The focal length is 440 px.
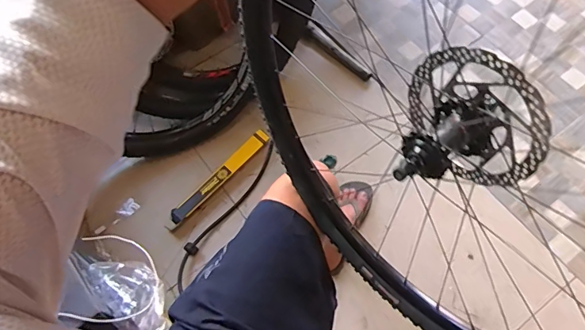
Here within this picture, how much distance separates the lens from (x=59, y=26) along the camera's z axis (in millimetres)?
226

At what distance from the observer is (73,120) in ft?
0.77

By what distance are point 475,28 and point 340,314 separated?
3.592ft

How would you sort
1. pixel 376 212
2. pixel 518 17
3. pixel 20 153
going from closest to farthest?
1. pixel 20 153
2. pixel 376 212
3. pixel 518 17

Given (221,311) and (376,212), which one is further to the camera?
(376,212)

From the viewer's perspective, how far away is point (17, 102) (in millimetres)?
216

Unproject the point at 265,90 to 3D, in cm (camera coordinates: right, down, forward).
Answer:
(-4.1, -11.2, 66.3)

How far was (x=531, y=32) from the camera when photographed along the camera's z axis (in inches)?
60.26

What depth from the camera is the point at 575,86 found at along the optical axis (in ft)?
4.70

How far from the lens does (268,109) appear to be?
0.68m

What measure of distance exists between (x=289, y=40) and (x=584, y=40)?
3.251ft

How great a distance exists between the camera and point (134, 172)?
135.1cm

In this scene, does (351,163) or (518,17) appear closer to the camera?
(351,163)

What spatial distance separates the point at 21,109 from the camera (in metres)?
0.22

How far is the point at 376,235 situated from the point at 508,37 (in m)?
0.89

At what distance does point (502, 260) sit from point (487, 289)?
8.5 cm

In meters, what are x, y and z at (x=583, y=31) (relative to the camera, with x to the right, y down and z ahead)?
(0.985, -0.452, 1.501)

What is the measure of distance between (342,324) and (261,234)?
564 mm

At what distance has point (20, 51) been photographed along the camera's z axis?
0.720 ft

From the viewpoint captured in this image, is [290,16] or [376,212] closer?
[376,212]

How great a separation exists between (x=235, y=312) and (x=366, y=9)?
48.36 inches

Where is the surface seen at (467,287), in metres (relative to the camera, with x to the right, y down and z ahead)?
(0.458, 0.321, 1.161)

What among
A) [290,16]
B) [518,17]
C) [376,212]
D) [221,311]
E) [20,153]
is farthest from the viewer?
[518,17]
